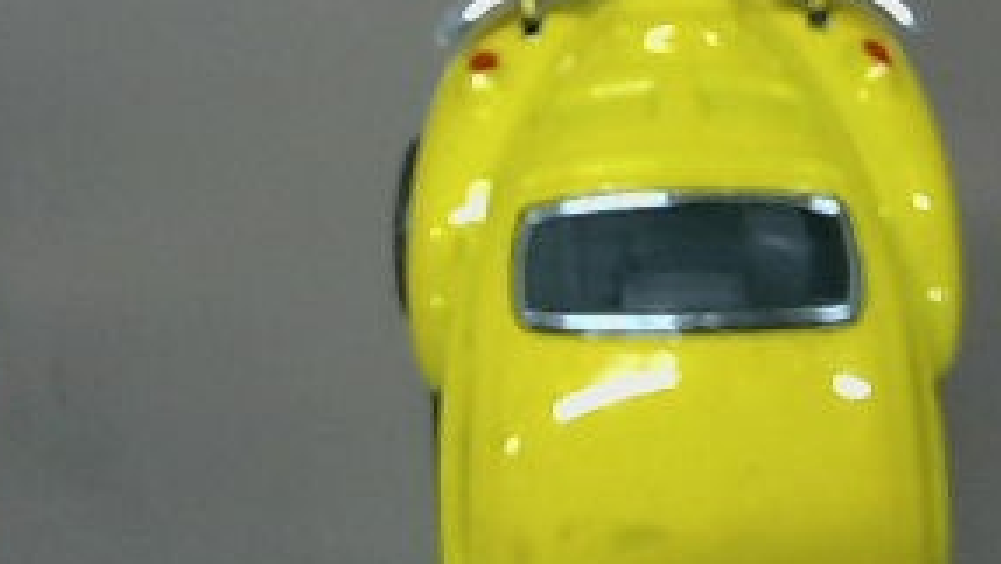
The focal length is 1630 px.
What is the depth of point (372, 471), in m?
0.280
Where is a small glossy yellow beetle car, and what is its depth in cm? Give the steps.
Position in the image: (684, 225)
Opposite edges: (438, 450), (942, 442)
Size in pixels = sqrt((942 - 438)^2 + (450 - 442)^2) = 504 px
True size: about 4.7 cm
Depth = focal length * true size / size in pixels = 1630 * 4.7 / 504 = 15.2 cm
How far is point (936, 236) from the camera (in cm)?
15.9
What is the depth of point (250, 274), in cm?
27.4
